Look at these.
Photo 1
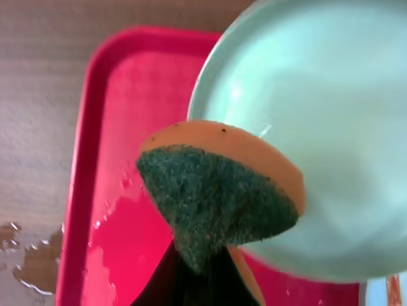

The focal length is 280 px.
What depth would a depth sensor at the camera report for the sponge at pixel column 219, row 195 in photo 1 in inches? 3.1 inches
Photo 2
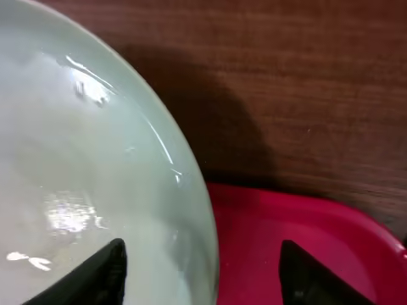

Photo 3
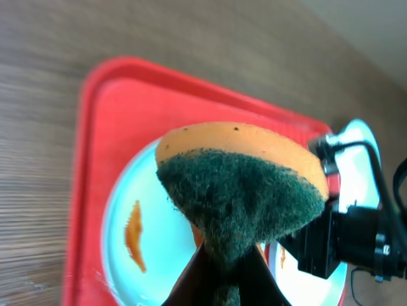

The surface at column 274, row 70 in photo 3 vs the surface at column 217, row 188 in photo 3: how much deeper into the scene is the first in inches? 12.2 inches
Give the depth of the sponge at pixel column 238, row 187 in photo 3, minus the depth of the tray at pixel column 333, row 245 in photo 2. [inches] -1.6 inches
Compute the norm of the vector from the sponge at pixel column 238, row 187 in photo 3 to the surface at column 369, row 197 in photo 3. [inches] 22.2 inches
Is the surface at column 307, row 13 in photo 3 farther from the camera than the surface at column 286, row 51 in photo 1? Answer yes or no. yes
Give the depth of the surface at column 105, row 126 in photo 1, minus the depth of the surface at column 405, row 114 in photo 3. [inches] -21.2 inches
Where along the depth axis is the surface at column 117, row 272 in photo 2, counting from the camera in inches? 3.4 inches
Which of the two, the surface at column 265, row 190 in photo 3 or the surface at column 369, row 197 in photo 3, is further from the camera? the surface at column 369, row 197 in photo 3
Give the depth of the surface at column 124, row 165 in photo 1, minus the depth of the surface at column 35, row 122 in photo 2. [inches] 4.0 inches
